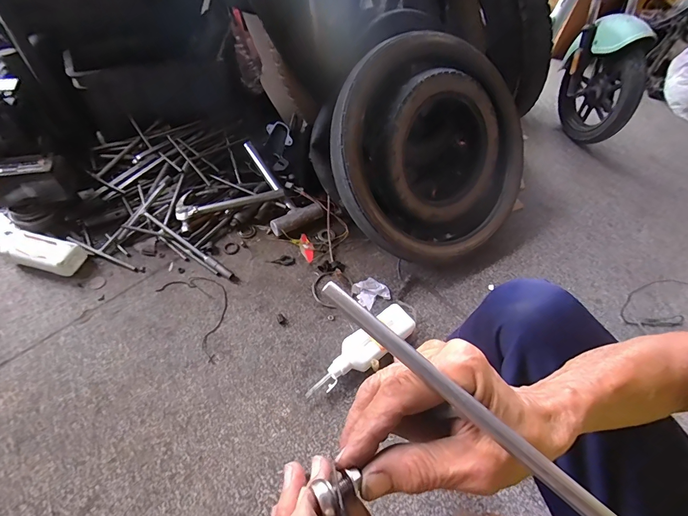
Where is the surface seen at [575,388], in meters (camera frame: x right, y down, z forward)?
(0.154, 0.087, 0.232)

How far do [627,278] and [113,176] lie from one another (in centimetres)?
153.5

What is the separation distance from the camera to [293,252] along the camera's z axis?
0.93 metres

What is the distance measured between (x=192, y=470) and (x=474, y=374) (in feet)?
2.12

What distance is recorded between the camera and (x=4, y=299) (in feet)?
2.60

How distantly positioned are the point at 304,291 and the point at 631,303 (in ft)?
2.91

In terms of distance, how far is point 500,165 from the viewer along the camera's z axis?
3.302 ft

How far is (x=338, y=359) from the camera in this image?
735 millimetres

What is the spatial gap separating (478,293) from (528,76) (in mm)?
657

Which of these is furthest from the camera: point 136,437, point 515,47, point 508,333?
point 515,47

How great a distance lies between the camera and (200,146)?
1098 millimetres

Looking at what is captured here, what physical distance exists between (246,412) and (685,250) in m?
1.47

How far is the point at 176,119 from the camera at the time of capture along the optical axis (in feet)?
3.69

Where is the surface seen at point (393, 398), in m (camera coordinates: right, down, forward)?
(0.025, 0.070, 0.174)

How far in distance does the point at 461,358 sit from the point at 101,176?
1157 millimetres

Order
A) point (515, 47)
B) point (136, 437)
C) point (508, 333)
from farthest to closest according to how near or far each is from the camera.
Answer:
point (515, 47)
point (136, 437)
point (508, 333)

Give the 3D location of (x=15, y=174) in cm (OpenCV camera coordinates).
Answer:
(-78.6, -20.0, 83.4)

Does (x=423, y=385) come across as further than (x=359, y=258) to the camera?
No

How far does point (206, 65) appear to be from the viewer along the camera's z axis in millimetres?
1067

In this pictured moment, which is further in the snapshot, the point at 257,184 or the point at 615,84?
the point at 615,84

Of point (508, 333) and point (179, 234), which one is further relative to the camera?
point (179, 234)

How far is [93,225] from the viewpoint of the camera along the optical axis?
0.93 meters

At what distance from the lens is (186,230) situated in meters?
0.91
